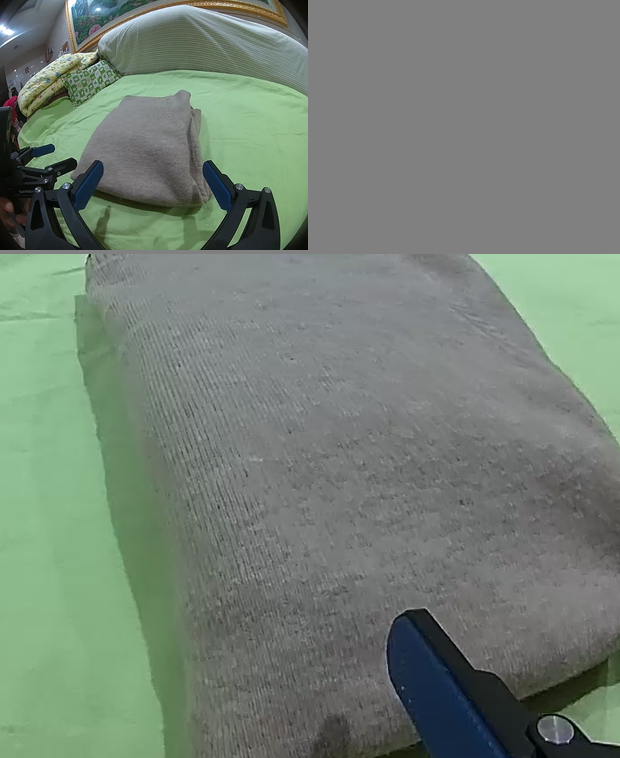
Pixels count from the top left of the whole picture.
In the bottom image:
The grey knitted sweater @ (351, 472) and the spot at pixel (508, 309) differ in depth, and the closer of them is the grey knitted sweater @ (351, 472).
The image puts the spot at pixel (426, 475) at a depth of 18.9 centimetres.
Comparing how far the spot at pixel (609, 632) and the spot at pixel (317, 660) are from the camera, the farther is the spot at pixel (609, 632).
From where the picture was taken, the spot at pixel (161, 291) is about 24.2 centimetres away.
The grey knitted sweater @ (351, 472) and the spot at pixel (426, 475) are 2.8 centimetres apart.
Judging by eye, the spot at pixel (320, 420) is 18.9 centimetres from the camera.
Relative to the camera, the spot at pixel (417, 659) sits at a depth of 10.7 centimetres.
